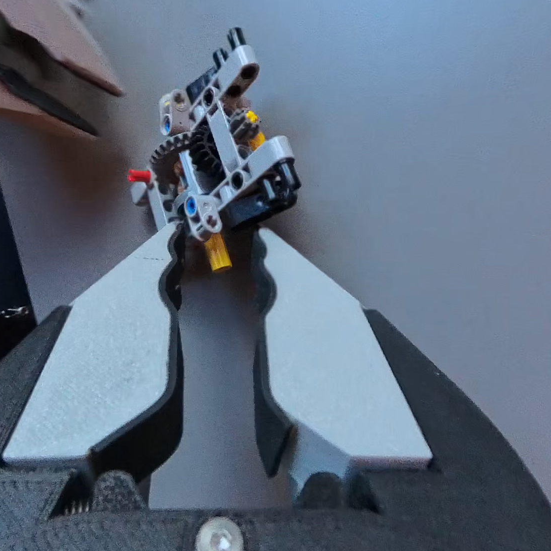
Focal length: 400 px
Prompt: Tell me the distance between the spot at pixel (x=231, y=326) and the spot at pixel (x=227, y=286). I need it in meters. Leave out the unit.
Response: 0.017

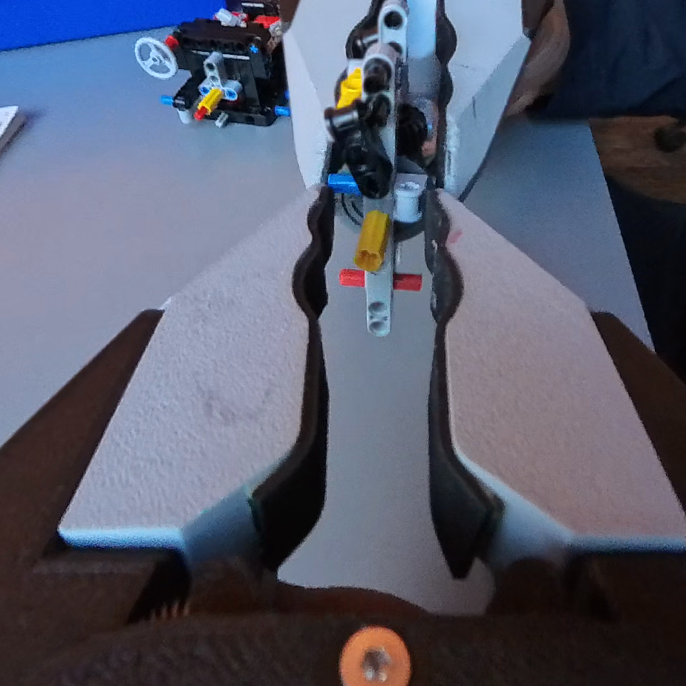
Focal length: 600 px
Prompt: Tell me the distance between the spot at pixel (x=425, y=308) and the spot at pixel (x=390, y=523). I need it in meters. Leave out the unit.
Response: 0.087

